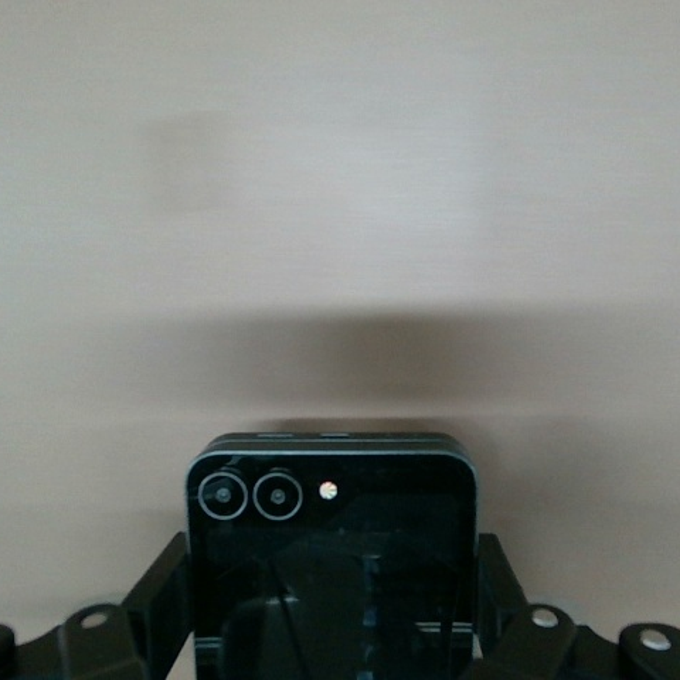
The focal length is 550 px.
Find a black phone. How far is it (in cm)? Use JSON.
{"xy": [332, 541], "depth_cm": 13.1}
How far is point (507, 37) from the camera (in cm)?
16.1
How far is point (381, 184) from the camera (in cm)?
16.9
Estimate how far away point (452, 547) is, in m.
0.132
